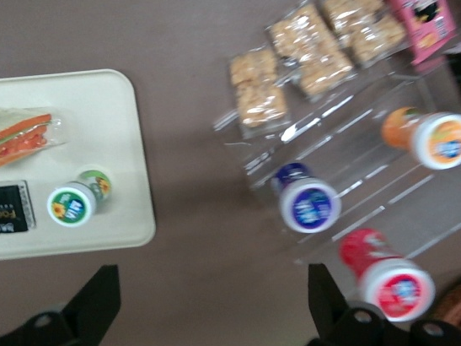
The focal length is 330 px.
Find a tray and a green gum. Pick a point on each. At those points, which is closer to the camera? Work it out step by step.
Tray: pixel (72, 114), depth ≈ 45.7 cm
Green gum: pixel (72, 203), depth ≈ 40.1 cm
Compare the depths: 40.1 < 45.7
Closer: green gum
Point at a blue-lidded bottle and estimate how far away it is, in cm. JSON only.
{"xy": [308, 201], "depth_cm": 32.0}
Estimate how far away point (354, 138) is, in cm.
48.4
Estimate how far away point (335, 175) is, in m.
0.497
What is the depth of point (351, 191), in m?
0.505
